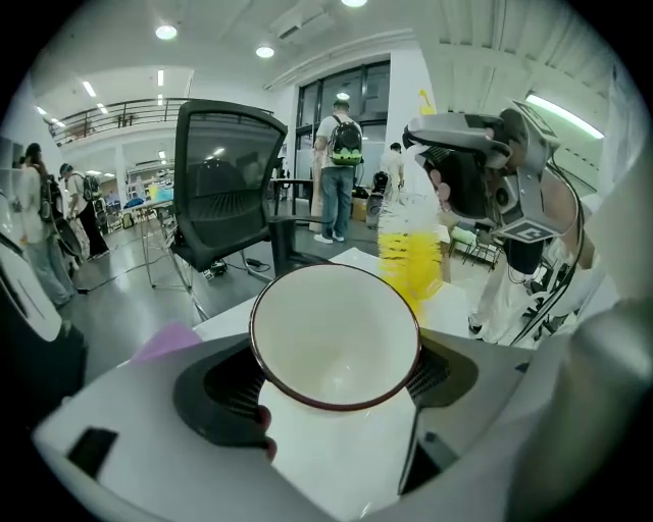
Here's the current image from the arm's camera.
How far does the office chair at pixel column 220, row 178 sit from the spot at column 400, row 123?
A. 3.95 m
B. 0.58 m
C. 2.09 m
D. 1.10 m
A
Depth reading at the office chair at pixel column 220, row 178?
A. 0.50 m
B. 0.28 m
A
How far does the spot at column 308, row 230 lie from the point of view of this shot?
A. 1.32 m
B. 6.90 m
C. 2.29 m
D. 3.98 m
C
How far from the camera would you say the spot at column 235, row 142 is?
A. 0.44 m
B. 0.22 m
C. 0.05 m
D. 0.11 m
A
